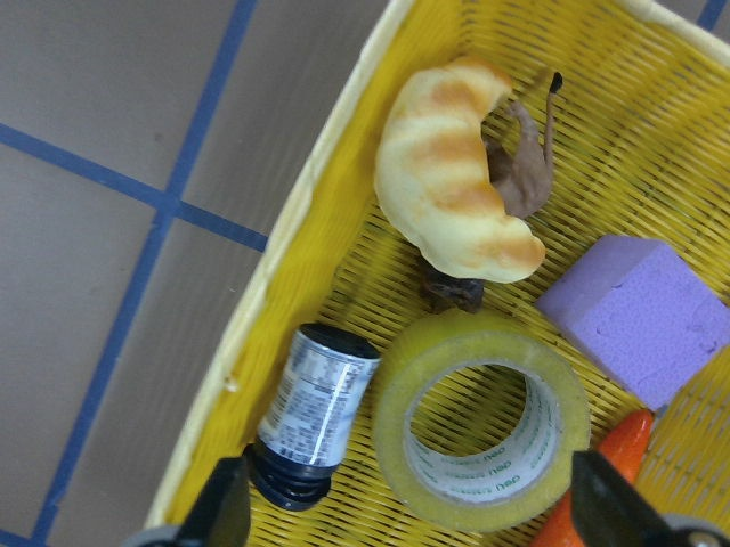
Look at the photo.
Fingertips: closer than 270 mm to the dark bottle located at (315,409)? Yes
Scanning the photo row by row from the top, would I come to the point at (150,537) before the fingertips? No
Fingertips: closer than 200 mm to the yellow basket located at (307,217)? Yes
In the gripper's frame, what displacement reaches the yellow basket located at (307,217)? Left by 39 mm, up by 74 mm, forward by 89 mm
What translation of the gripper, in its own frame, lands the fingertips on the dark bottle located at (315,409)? Left by 38 mm, down by 22 mm, forward by 104 mm
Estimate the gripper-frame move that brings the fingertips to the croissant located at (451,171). Right by 24 mm, up by 94 mm, forward by 79 mm
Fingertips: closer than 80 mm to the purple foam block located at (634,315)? No
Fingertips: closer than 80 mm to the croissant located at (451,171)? No
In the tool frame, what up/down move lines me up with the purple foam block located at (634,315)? Up by 26 mm
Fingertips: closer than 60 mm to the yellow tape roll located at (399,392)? No
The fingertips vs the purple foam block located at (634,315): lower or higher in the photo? Lower
